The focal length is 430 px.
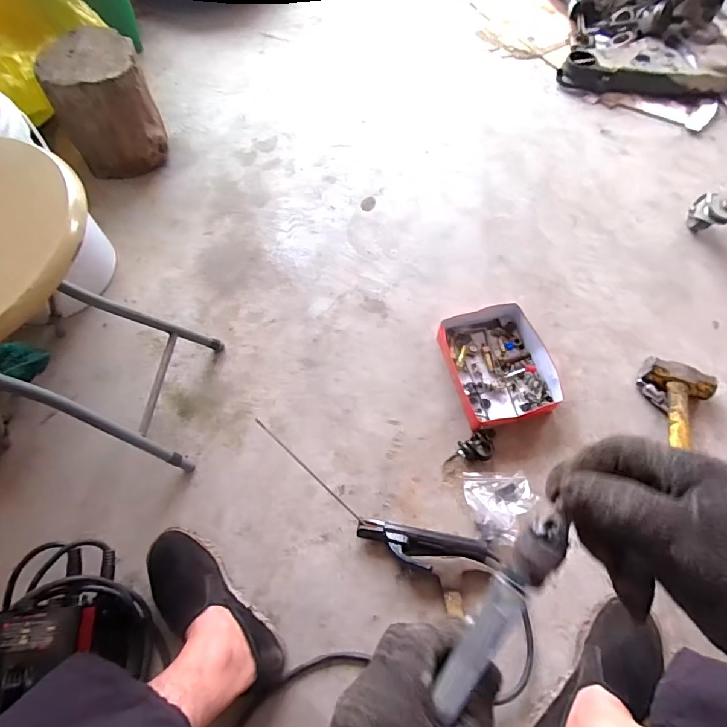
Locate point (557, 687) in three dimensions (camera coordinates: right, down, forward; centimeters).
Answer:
(25.9, 43.3, 58.0)

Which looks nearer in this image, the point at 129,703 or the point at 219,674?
the point at 129,703

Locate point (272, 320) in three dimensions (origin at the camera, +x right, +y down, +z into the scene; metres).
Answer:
(-0.180, -0.085, 0.861)

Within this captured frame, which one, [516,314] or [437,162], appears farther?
[437,162]

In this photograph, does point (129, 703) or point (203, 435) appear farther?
point (203, 435)

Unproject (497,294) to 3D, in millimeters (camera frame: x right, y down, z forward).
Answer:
(265, -136, 858)

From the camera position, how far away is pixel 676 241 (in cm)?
90.2

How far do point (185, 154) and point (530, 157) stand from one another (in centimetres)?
85.1

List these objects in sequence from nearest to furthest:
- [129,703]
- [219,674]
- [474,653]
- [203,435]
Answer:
[474,653], [129,703], [219,674], [203,435]

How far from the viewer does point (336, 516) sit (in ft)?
2.284

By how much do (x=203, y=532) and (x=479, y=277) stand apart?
68.3 cm

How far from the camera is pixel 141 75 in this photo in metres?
0.959

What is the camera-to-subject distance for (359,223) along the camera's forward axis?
0.961 meters

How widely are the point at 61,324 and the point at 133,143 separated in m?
0.477

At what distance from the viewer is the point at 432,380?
2.601 feet

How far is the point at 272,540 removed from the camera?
26.67 inches

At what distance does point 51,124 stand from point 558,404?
125.1cm

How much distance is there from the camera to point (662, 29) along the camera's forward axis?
1122mm

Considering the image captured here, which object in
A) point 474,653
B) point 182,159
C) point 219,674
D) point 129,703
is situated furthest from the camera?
point 182,159

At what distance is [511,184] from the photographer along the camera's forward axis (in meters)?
0.995

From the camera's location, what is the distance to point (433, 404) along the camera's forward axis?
0.775m

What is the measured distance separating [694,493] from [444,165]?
0.966m

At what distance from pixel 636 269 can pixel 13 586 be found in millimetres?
1179
